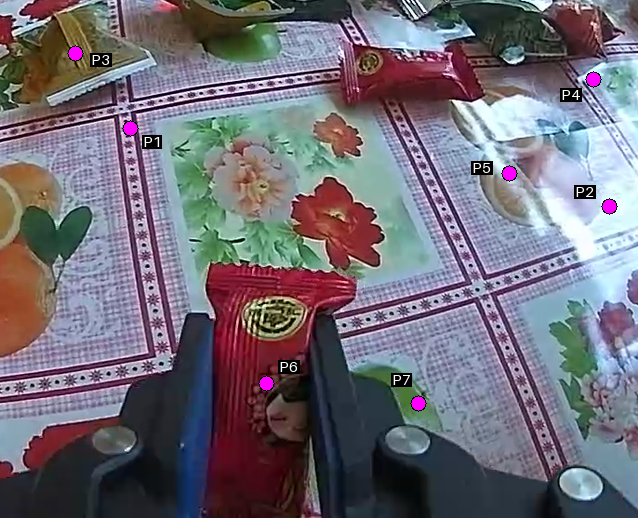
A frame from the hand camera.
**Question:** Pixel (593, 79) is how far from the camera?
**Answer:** ~29.8 cm

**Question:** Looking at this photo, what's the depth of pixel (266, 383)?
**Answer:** ~11.1 cm

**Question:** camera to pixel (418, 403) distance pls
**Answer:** ~19.6 cm

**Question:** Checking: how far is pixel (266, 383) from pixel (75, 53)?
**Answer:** ~18.8 cm

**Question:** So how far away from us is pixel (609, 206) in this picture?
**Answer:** ~25.1 cm

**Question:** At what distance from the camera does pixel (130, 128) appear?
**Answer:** ~23.7 cm

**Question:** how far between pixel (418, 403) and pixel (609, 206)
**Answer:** ~13.9 cm

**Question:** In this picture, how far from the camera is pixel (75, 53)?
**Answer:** ~22.5 cm

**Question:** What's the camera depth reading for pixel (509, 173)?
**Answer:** ~25.2 cm

